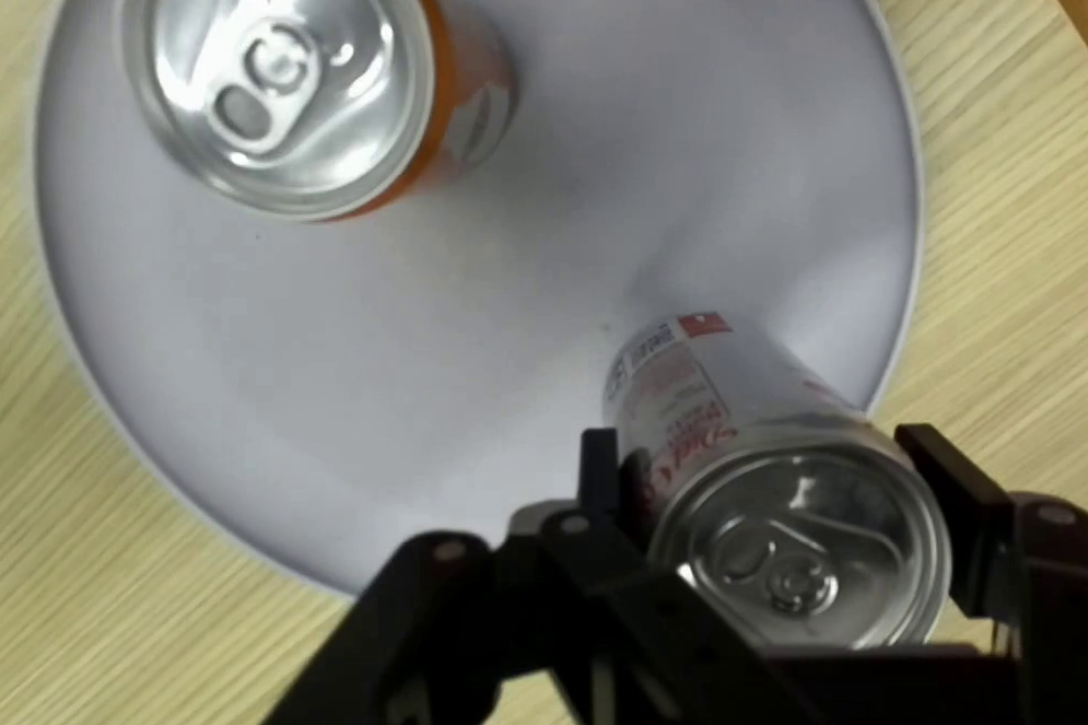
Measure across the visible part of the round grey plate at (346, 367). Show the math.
Physical span: about 26.6 cm
Opposite edges: (56, 296), (912, 296)
Span in pixels = 912 - 56 = 856 px
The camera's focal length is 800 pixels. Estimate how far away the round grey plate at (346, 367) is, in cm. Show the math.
Depth = focal length * physical span / span in pixels = 800 * 26.6 / 856 = 24.9 cm
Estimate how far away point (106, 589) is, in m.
0.299
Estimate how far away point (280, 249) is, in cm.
25.2
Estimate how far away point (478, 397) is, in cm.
27.1
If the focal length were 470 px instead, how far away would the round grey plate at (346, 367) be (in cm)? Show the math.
Depth = focal length * physical span / span in pixels = 470 * 26.6 / 856 = 14.6 cm
